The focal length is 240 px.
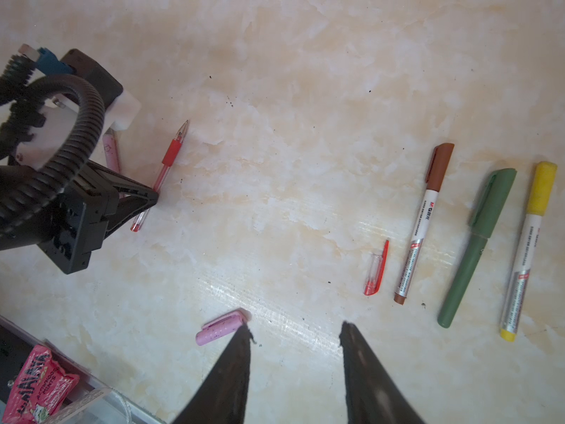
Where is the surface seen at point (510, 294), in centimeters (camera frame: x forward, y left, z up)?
(19.1, -19.1, -6.5)

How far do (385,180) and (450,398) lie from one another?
191mm

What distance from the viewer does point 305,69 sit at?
0.807 feet

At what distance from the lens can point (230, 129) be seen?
0.882 ft

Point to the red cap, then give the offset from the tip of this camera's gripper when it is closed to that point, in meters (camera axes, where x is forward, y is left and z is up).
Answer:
[377, 269], offset (0.128, -0.087, -0.005)

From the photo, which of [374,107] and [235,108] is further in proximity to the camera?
[235,108]

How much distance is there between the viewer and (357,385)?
0.243 ft

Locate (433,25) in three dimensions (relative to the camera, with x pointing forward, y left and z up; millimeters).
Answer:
(213, -145, 168)

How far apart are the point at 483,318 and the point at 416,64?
226 millimetres

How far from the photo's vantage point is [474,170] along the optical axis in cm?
20.3

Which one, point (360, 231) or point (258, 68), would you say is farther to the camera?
point (258, 68)

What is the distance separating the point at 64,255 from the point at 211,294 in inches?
5.17

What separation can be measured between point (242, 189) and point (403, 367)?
22.7 cm

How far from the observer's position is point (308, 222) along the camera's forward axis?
244 millimetres

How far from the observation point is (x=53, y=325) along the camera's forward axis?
1.092 ft

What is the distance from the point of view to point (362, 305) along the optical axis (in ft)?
0.752

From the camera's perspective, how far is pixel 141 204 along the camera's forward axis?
0.893 ft
